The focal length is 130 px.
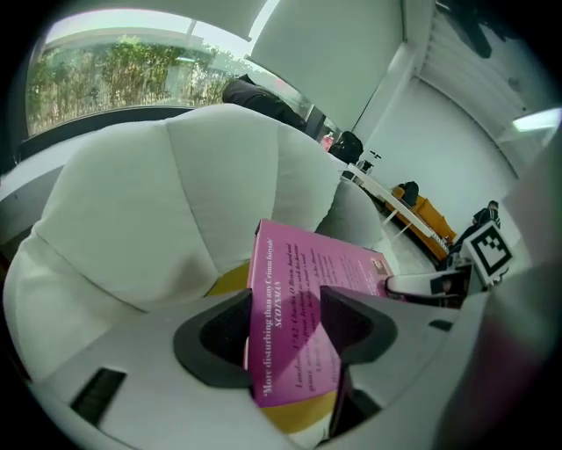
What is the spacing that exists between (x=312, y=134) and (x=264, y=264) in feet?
3.964

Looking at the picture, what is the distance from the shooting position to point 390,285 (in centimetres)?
13.9

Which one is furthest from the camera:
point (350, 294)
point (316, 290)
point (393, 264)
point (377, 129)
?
point (377, 129)

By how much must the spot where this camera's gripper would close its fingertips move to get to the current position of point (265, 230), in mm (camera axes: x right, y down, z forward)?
(-24, -48, 10)

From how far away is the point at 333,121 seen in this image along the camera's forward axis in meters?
0.995

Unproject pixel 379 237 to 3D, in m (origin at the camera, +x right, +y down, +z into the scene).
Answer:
(0.344, 0.046, 0.408)

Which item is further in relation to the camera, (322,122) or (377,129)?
(377,129)

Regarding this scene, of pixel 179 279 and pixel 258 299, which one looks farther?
pixel 179 279

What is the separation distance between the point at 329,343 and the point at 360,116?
2192 mm

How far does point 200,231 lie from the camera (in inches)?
8.26

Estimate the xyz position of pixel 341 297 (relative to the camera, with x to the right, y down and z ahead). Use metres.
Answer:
(0.035, 0.044, 0.070)

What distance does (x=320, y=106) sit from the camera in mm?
740

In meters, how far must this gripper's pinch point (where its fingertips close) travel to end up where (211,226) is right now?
0.184

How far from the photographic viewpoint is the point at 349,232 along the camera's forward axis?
36.1 centimetres

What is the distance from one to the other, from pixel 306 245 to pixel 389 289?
0.452ft

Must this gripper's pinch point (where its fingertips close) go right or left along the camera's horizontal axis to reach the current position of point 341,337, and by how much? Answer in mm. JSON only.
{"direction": "right", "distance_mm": 28}

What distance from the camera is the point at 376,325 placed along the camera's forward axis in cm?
4.2

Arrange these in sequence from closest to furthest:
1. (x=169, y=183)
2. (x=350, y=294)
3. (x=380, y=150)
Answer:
(x=350, y=294), (x=169, y=183), (x=380, y=150)

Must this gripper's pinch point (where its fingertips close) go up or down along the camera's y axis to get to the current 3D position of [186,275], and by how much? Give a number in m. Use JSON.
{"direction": "down", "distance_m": 0.031}

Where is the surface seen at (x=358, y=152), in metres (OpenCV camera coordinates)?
(0.922, -0.882, 1.365)

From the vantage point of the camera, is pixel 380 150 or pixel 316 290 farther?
pixel 380 150

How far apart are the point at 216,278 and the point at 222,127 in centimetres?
29.3

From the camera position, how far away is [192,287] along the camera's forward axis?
0.193 meters

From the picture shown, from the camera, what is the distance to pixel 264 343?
65 millimetres

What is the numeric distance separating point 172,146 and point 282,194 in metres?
0.236

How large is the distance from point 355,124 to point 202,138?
2019mm

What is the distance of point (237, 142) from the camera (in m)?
0.222
